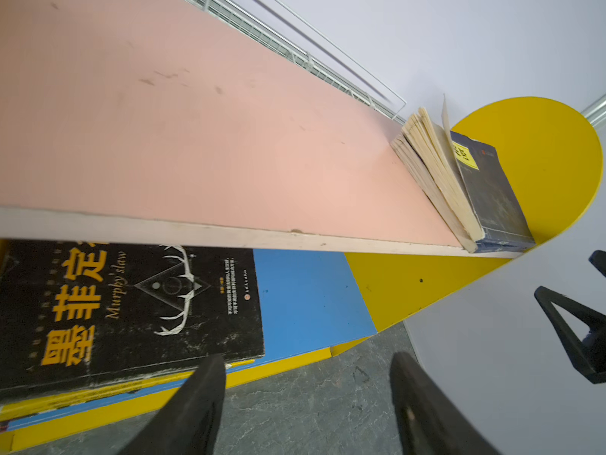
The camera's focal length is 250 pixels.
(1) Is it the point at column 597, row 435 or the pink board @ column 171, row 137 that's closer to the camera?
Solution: The pink board @ column 171, row 137
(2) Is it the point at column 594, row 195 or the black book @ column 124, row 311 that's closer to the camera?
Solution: The black book @ column 124, row 311
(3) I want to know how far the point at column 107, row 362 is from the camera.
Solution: 20.4 cm
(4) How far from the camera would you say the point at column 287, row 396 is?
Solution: 47.5 cm
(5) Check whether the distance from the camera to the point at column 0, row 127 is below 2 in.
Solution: No
